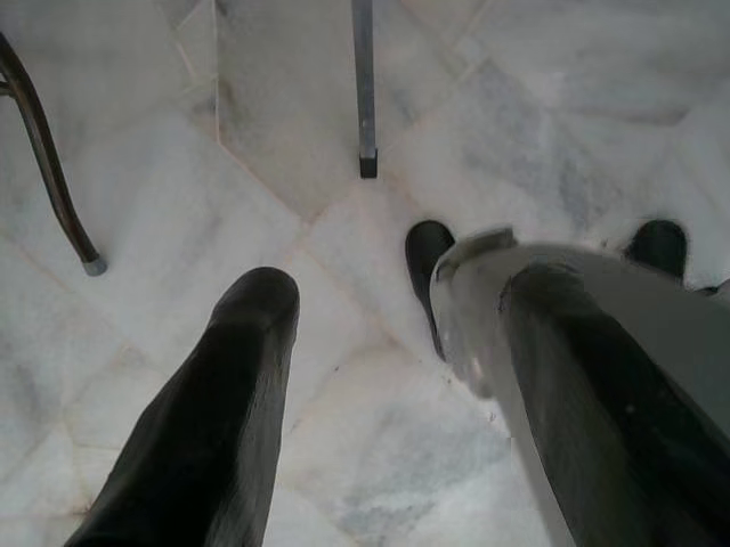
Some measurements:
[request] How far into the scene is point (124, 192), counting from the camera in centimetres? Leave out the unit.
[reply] 59.7
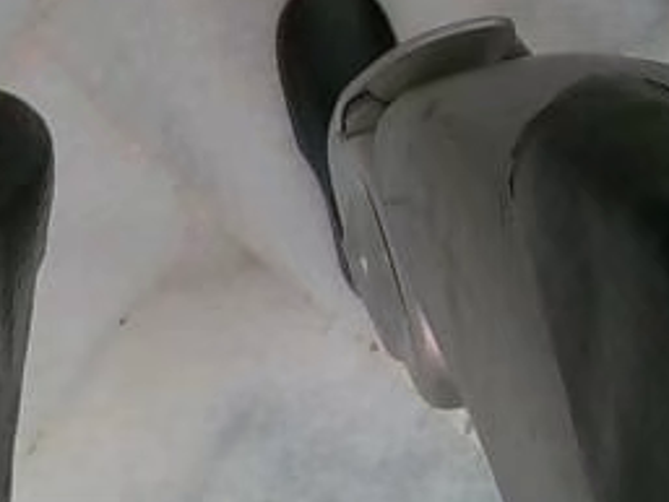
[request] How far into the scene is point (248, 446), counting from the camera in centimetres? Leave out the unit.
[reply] 63.3
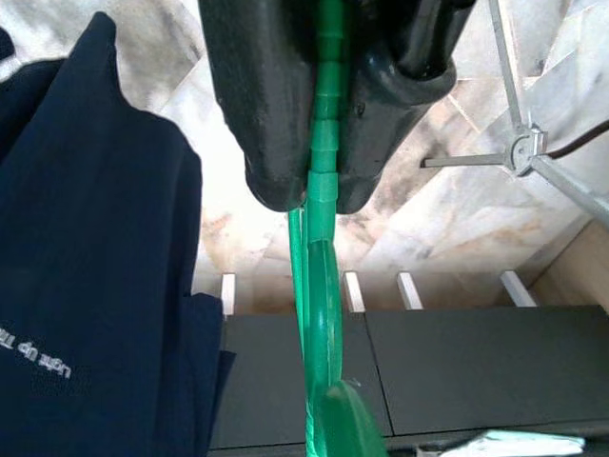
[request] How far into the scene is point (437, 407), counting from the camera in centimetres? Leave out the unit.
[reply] 91.2
